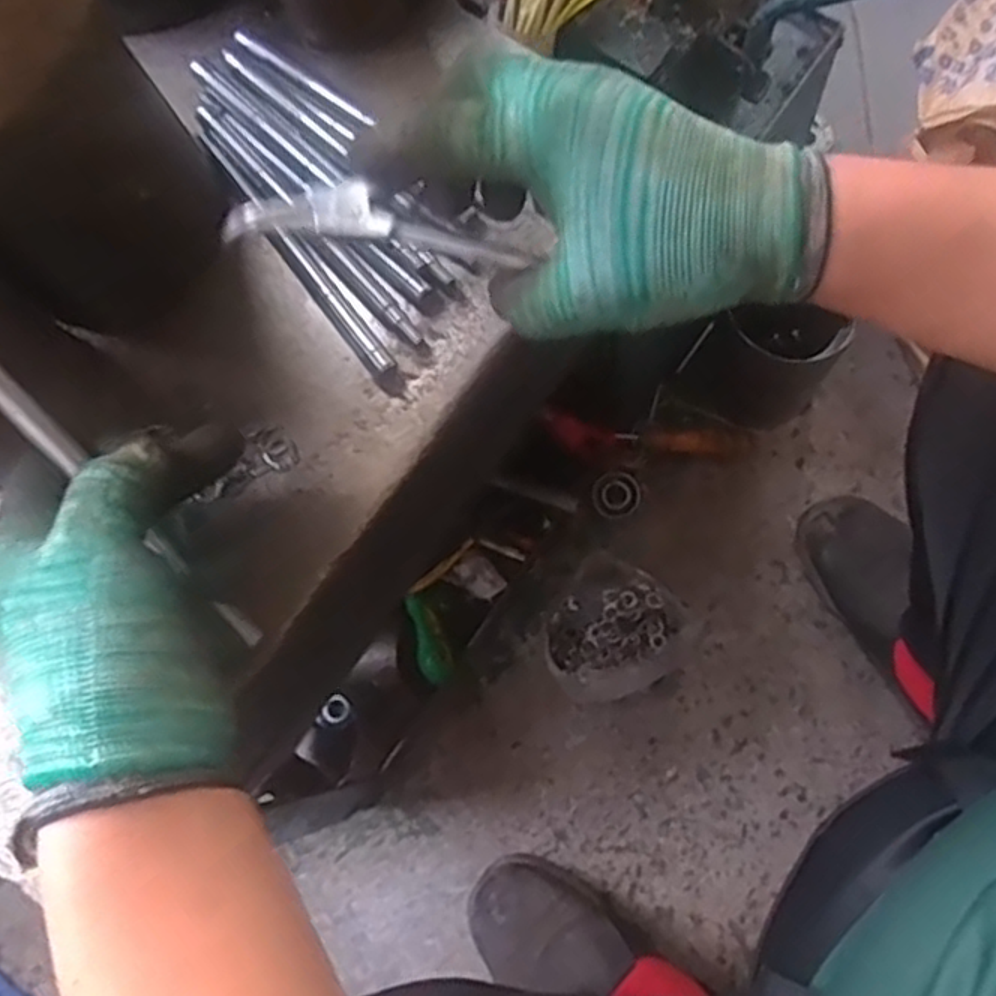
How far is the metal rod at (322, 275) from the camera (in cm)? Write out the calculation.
Opposite edges: (204, 141), (421, 343)
True size ≈ 14.6 cm
Size in pixels = √((421 − 204)² + (343 − 141)²) = 296 px
Focal length ≈ 860 px
Depth = focal length × true size / size in pixels = 860 × 14.6 / 296 = 42.4 cm
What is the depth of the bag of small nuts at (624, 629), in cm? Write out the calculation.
Opposite edges: (603, 553), (603, 704)
True size ≈ 13.9 cm
Size in pixels = 704 − 553 = 151 px
Depth = focal length × true size / size in pixels = 860 × 13.9 / 151 = 79.2 cm
